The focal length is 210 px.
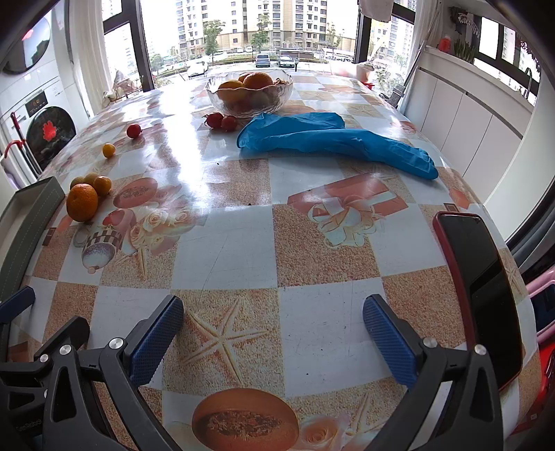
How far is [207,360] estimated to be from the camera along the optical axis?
0.311 feet

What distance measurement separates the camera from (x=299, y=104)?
0.947ft

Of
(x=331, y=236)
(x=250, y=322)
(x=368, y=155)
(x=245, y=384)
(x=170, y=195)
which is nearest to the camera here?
(x=245, y=384)

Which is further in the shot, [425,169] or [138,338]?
[425,169]

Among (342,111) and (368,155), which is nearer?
(368,155)

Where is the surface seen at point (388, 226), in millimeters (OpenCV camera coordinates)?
(89, -8, 145)

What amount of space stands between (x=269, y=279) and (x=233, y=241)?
35 millimetres

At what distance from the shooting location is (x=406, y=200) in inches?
6.37

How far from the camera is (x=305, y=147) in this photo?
0.623ft

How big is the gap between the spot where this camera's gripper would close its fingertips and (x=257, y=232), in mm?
43

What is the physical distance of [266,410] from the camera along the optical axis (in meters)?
0.079

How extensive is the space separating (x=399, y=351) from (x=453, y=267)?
0.102 m

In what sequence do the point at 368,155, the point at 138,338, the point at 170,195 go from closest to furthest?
the point at 138,338, the point at 170,195, the point at 368,155

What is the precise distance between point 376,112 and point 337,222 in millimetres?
273

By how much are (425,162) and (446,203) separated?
0.050 metres

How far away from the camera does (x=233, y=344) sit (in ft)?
0.331

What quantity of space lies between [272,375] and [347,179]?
162 millimetres

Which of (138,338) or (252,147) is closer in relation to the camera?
(138,338)

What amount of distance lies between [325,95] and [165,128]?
284 millimetres

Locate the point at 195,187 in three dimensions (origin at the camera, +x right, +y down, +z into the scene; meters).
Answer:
(-0.066, -0.043, 0.172)

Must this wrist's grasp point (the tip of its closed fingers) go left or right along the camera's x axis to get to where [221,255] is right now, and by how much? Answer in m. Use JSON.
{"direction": "left", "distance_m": 0.033}

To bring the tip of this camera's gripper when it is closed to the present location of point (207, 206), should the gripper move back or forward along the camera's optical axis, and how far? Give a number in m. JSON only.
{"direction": "forward", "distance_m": 0.028}

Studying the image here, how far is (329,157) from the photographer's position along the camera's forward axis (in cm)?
19.5

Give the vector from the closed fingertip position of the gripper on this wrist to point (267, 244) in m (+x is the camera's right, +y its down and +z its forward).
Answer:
(-0.004, -0.032, 0.008)

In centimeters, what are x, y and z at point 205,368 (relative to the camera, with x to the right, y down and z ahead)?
(-3.5, 6.8, 9.2)

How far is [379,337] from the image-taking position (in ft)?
0.287

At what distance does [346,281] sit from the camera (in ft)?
0.398
